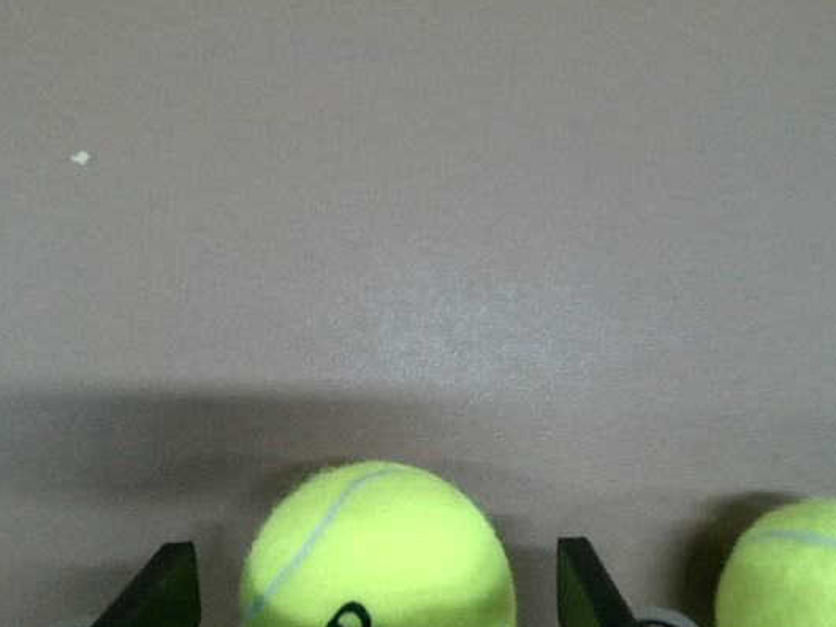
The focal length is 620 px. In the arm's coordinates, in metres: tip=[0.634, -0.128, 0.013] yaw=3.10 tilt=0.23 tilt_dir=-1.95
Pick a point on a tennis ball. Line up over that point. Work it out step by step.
Tennis ball: at (377, 588)
Spot straight below the gripper: (379, 565)
Offset right in the image ≈ -0.001 m
Offset up in the image ≈ 0.006 m, after correcting for the viewing angle (in raw pixels, the point is below the landing spot)
Image right, in the arm's axes = (cos(yaw), sin(yaw)) = (cos(3.10), sin(3.10)) = (-0.999, 0.042)
Image up, in the arm's axes = (-sin(yaw), cos(yaw)) = (-0.042, -0.999)
Move = offset right · image right + offset up · image up = -0.001 · (-0.999, 0.042) + 0.006 · (-0.042, -0.999) = (0.001, -0.006) m
New position = tip + move = (0.634, -0.128) + (0.001, -0.006) = (0.635, -0.134) m
Distance to move = √(0.001² + (-0.006)²) = 0.006 m
Already lined up (within 0.02 m)? 0.006 < 0.02, so yes
